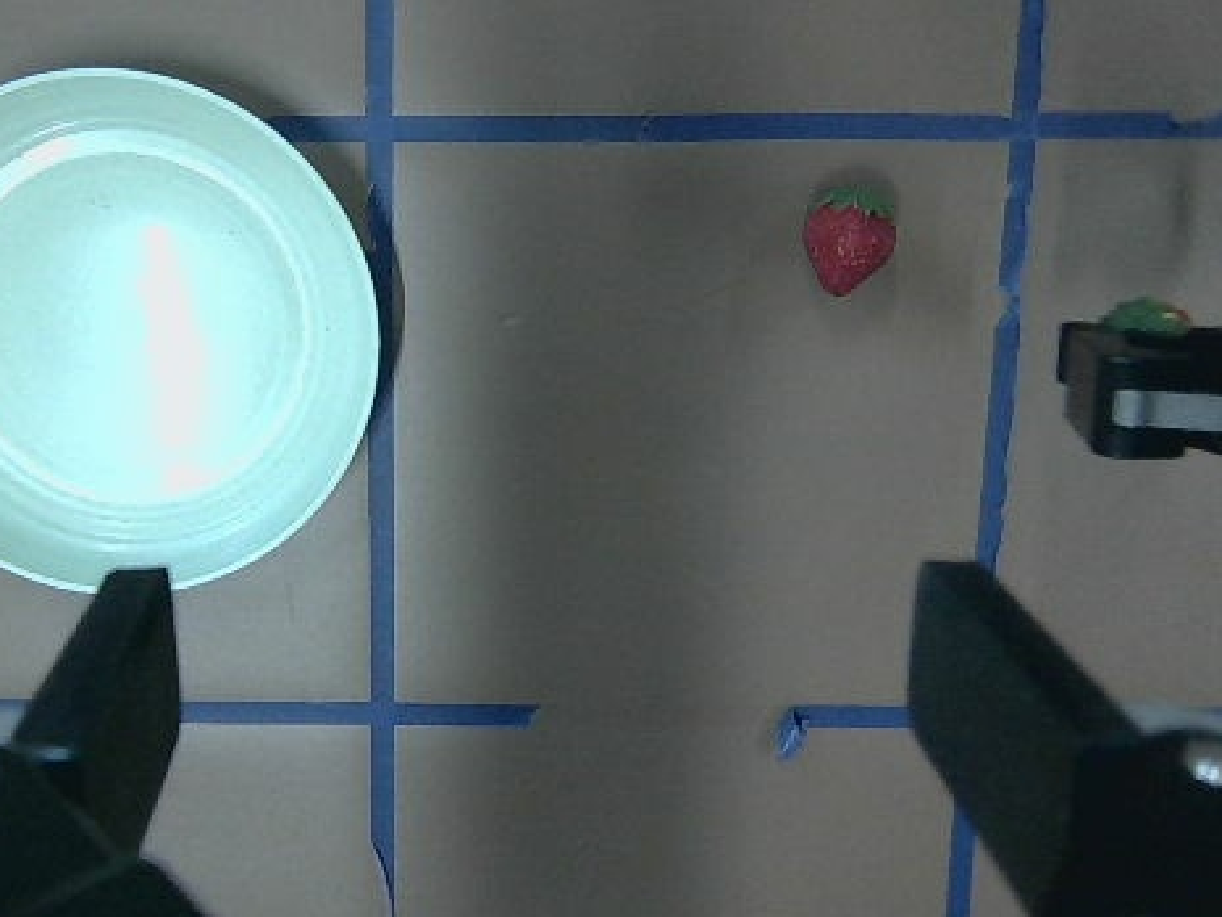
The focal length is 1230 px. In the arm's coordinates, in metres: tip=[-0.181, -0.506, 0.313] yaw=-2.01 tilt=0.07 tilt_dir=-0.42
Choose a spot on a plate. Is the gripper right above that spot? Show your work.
Plate: at (111, 311)
Spot straight below the gripper: (503, 292)
Error right in the picture ≈ -0.150 m
Error up in the picture ≈ -0.004 m
Picture right, in the arm's axes = (cos(yaw), sin(yaw)) = (cos(-2.01), sin(-2.01)) = (-0.425, -0.905)
Picture up, in the arm's axes = (-sin(yaw), cos(yaw)) = (0.905, -0.425)
Move = error right * picture right + error up * picture up = -0.150 * (-0.425, -0.905) + (-0.004) * (0.905, -0.425) = (0.060, 0.137) m
Target = tip + move = (-0.181, -0.506) + (0.060, 0.137) = (-0.121, -0.369) m
Length of the move = sqrt(0.060^2 + 0.137^2) = 0.150 m
Lined up (within 0.02 m)? 0.150 >= 0.02, so no
